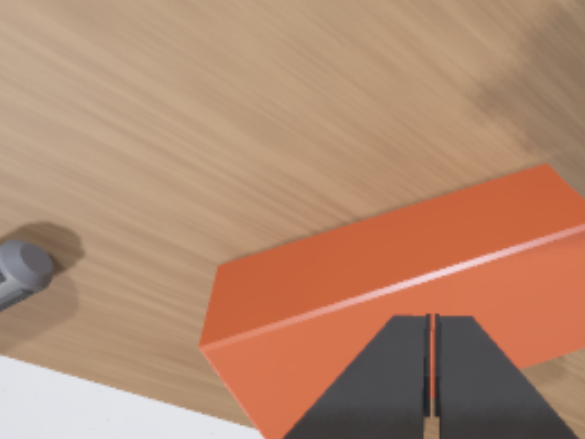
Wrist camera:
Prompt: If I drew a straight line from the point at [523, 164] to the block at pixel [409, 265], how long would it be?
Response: Around 61 mm.

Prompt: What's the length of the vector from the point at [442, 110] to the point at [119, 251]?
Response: Around 115 mm.

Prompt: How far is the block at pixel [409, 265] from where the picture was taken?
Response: Around 144 mm.

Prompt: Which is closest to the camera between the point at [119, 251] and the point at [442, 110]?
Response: The point at [442, 110].

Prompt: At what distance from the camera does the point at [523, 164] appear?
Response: Around 165 mm.

